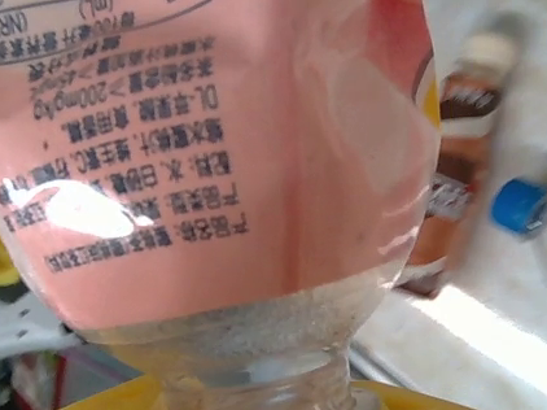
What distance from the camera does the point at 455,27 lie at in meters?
0.346

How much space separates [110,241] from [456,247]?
292mm

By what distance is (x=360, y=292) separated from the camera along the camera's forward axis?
68 mm

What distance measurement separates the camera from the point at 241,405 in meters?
0.062

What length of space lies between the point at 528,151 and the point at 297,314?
29.8 centimetres

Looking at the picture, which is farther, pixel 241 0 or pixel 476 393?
pixel 476 393

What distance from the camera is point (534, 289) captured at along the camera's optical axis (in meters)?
0.310

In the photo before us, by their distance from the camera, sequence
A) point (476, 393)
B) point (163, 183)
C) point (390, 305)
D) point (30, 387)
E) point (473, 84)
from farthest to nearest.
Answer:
point (30, 387) > point (390, 305) > point (476, 393) > point (473, 84) > point (163, 183)

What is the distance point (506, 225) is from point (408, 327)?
0.123m

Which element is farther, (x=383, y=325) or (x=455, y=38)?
(x=383, y=325)

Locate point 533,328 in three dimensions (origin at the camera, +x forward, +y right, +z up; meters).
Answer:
(0.311, 0.158, -0.076)

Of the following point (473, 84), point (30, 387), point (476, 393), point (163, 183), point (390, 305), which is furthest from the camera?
point (30, 387)

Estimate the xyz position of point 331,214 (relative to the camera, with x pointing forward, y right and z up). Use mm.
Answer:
(61, 7, -1)

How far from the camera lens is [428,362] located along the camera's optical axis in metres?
0.363

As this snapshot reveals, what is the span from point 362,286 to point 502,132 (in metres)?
0.294

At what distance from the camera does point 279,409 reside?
0.202 feet

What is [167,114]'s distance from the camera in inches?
2.10

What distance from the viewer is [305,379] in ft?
0.208

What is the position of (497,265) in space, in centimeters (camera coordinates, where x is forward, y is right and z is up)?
(32.7, 14.3, -3.9)

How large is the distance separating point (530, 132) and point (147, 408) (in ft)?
0.992

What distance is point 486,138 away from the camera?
310 mm

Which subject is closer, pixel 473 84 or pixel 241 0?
pixel 241 0

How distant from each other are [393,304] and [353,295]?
0.335 meters
